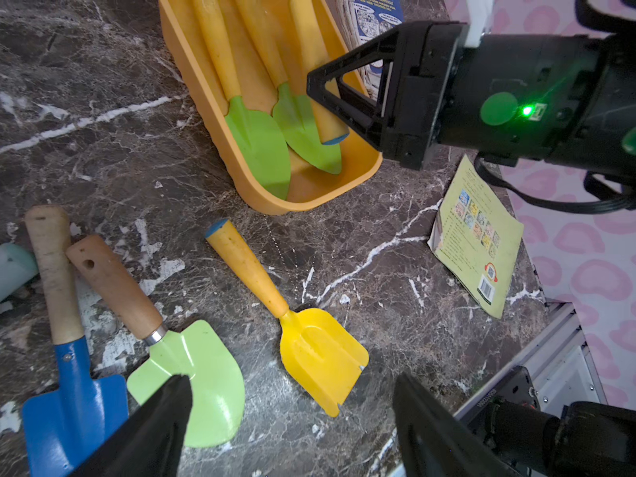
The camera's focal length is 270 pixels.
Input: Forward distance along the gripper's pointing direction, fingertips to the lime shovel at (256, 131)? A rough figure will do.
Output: 24 centimeters
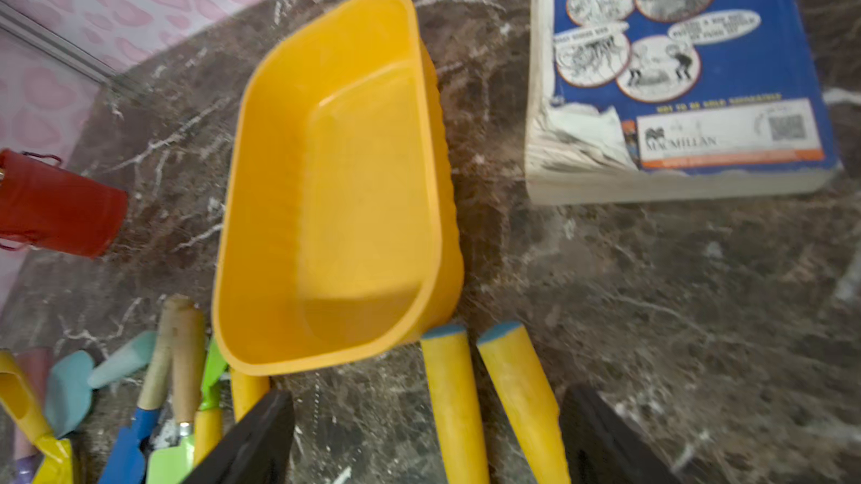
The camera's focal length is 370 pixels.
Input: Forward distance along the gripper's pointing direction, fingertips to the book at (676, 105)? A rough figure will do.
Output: 12 centimeters
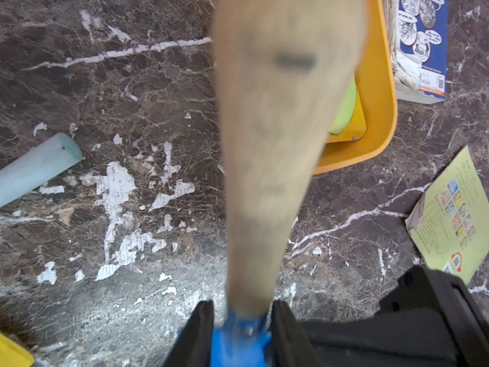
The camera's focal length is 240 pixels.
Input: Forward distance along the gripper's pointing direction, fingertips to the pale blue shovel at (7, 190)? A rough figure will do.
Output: 10 centimeters
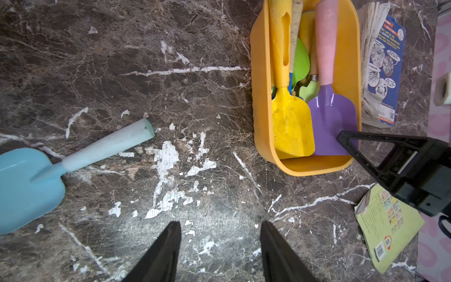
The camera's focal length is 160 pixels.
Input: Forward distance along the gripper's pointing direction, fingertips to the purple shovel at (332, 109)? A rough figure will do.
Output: 18 centimeters
